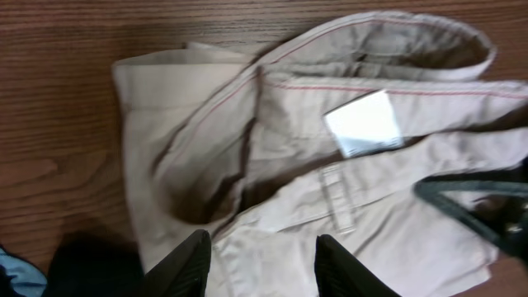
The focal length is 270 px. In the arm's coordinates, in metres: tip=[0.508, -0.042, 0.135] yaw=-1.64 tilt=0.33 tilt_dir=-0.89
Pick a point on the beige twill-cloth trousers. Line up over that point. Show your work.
Beige twill-cloth trousers: at (232, 153)
Going straight down, the gripper lands at: (224, 152)
Offset right in the picture ≈ 0.006 m
Offset up in the picture ≈ 0.000 m
Picture right, in the arm's axes = (cos(yaw), sin(yaw)) = (cos(-1.64), sin(-1.64)) = (-0.069, -0.998)
Picture up, in the arm's axes = (-sin(yaw), cos(yaw)) = (0.998, -0.069)
Move = offset right × picture right + offset up × picture up = 0.006 × (-0.069, -0.998) + 0.000 × (0.998, -0.069) = (0.000, -0.006) m
Goal = tip + move = (0.508, -0.042) + (0.000, -0.006) = (0.508, -0.048) m
Distance to move = √(0.000² + (-0.006)²) = 0.006 m
Lined up before moving (within 0.02 m)? 0.006 < 0.02, so yes
